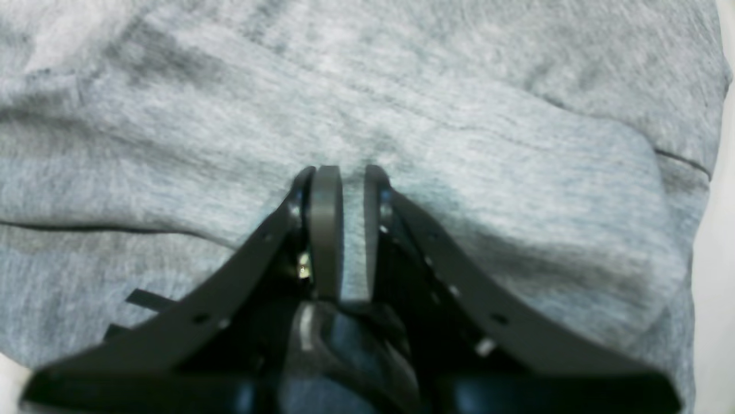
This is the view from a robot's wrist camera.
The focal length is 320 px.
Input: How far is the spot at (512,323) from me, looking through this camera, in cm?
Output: Approximately 5.7 centimetres
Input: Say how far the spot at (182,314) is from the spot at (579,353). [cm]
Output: Approximately 7.0 centimetres
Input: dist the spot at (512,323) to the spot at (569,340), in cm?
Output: Approximately 0.9 centimetres
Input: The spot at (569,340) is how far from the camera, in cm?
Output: Approximately 5.4 centimetres
